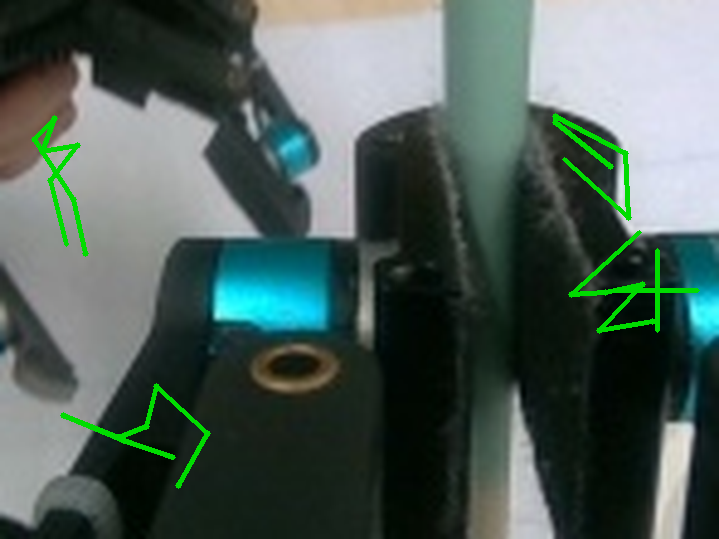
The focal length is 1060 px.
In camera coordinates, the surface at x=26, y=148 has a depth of 32.4 cm.
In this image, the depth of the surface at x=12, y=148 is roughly 31.9 cm.
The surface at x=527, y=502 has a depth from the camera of 35.5 cm.
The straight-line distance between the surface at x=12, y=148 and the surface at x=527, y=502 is 19.9 cm.
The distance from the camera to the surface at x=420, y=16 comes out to 54.1 cm.
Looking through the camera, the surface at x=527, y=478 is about 35.9 cm away.
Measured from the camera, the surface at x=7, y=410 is 38.4 cm away.
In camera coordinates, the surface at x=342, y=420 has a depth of 6.5 cm.
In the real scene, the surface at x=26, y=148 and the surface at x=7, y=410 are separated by 10.8 cm, point to point.
